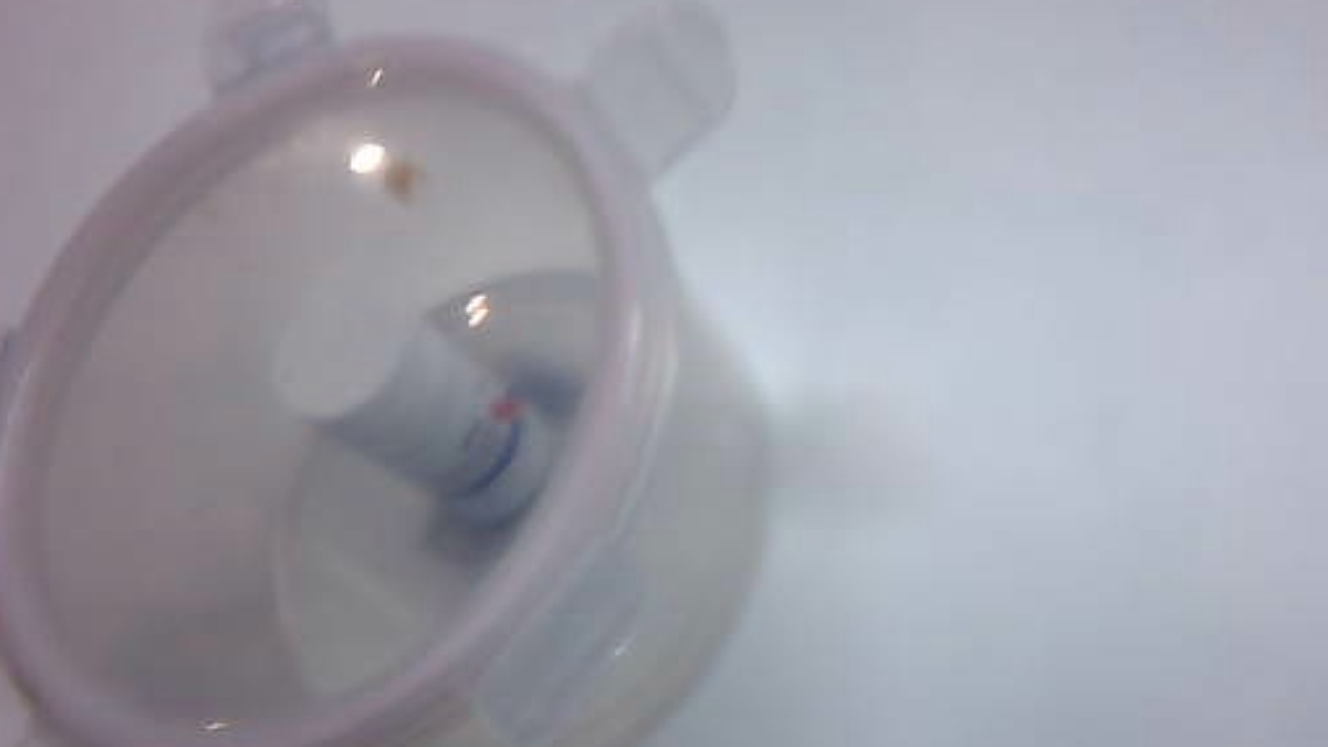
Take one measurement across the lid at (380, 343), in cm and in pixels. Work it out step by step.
Real size ≈ 15.1 cm
Endpoints: (38, 704), (588, 124)
Apparent size = √((588 − 38)² + (704 − 124)²) = 799 px
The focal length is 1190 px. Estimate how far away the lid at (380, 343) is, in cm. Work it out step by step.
Depth = focal length × real size ÷ apparent size = 1190 × 15.1 ÷ 799 = 22.5 cm
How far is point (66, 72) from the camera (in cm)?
45.0
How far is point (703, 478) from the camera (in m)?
0.284
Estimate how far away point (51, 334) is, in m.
0.267
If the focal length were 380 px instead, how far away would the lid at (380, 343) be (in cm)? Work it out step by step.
Depth = focal length × real size ÷ apparent size = 380 × 15.1 ÷ 799 = 7.2 cm
